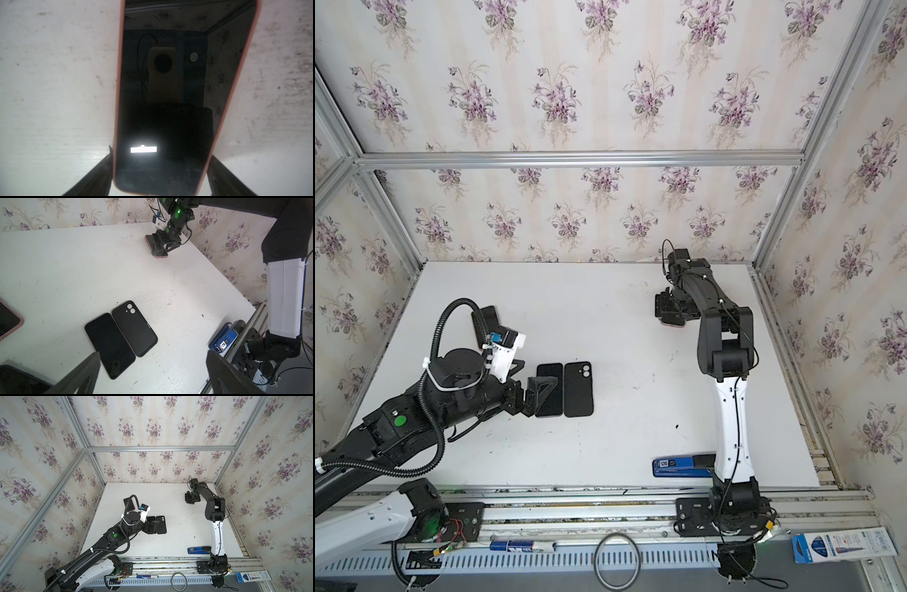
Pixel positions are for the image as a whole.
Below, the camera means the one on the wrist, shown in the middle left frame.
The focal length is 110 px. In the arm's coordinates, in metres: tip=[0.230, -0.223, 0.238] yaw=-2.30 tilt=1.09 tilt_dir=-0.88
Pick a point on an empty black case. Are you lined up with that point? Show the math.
Empty black case: pixel (135, 328)
Going straight down, the gripper lands at: (130, 369)
Offset right in the image: about 0.003 m
Offset up in the image: about 0.095 m
Image right, in the arm's axes = (cos(yaw), sin(yaw)) = (cos(-2.30), sin(-2.30)) = (-0.666, -0.746)
Image up, in the arm's axes = (-sin(yaw), cos(yaw)) = (0.746, -0.666)
Move = offset right * image right + offset up * image up = 0.003 * (-0.666, -0.746) + 0.095 * (0.746, -0.666) = (0.069, -0.066) m
Target = tip + move = (0.230, -0.223) + (0.069, -0.066) = (0.299, -0.289) m
Distance to move = sqrt(0.069^2 + (-0.066)^2) = 0.095 m
Lined up (within 0.02 m)? 0.095 >= 0.02, so no
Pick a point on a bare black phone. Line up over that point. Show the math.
Bare black phone: pixel (109, 345)
Going straight down, the gripper lands at: (130, 369)
Offset right in the image: about -0.059 m
Offset up in the image: about 0.048 m
Image right, in the arm's axes = (cos(yaw), sin(yaw)) = (cos(-2.30), sin(-2.30)) = (-0.666, -0.746)
Image up, in the arm's axes = (-sin(yaw), cos(yaw)) = (0.746, -0.666)
Move = offset right * image right + offset up * image up = -0.059 * (-0.666, -0.746) + 0.048 * (0.746, -0.666) = (0.075, 0.012) m
Target = tip + move = (0.230, -0.223) + (0.075, 0.012) = (0.305, -0.211) m
Distance to move = sqrt(0.075^2 + 0.012^2) = 0.076 m
Lined up to begin with (within 0.02 m)? 0.076 >= 0.02, so no
